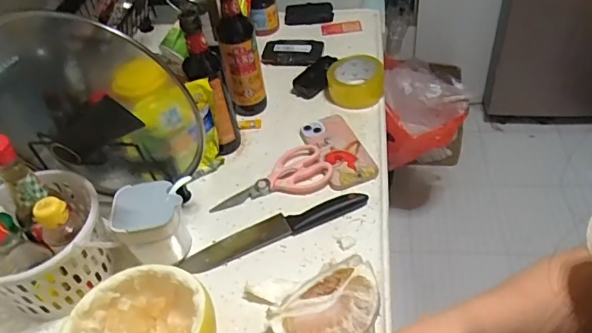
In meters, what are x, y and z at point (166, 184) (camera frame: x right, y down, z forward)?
(-0.174, 0.024, 0.673)

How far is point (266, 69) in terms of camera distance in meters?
0.976

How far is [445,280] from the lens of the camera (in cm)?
163.9

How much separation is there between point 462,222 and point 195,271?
1.200 m

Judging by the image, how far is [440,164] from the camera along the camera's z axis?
1847 millimetres

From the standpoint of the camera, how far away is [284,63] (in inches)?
39.81

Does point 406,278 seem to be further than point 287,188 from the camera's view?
Yes

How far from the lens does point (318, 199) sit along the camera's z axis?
0.757 m

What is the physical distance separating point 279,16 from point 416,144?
1.729 feet

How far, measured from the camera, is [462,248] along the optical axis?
63.53 inches

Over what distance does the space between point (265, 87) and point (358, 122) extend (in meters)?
0.192

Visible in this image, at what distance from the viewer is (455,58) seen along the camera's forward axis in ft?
6.165

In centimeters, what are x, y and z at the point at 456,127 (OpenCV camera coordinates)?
(42.3, -10.2, 131.7)

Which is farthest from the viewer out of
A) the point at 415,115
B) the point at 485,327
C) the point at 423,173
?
the point at 423,173

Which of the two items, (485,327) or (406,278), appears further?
(406,278)

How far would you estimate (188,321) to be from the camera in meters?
0.609

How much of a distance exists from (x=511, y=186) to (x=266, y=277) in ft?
4.407

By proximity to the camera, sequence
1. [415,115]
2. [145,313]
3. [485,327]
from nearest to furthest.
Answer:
[485,327]
[145,313]
[415,115]

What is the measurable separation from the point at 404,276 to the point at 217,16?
3.757ft

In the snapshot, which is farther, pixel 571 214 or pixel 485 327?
pixel 571 214

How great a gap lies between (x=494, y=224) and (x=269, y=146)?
110.8 centimetres

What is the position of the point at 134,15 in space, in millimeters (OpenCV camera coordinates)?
(-304, -284, 943)

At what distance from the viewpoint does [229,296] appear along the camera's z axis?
662mm
